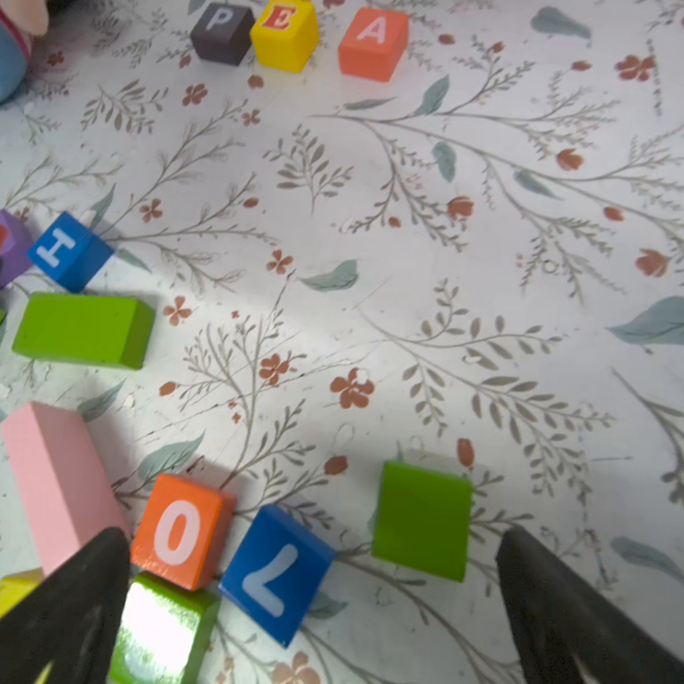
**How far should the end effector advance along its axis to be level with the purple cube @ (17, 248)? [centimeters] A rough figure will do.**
14 cm

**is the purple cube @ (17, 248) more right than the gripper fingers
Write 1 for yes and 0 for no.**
0

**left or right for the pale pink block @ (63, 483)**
left

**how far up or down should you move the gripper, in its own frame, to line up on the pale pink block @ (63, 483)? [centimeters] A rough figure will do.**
2 cm down

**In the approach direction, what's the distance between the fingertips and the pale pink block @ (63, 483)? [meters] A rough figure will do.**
0.04 m

